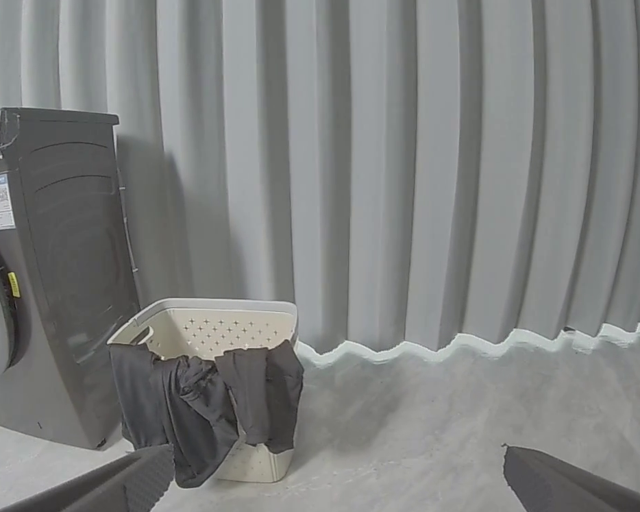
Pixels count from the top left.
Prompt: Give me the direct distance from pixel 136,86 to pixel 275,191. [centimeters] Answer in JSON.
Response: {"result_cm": 56.4}

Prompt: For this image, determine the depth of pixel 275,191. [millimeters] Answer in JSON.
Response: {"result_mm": 1080}

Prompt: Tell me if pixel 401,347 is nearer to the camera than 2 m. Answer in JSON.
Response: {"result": true}

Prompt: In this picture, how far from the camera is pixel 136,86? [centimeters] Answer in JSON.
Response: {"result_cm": 99.8}

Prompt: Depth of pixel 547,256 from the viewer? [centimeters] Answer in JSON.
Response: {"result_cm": 110.9}

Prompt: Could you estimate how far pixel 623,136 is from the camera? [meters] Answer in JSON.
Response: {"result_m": 0.941}

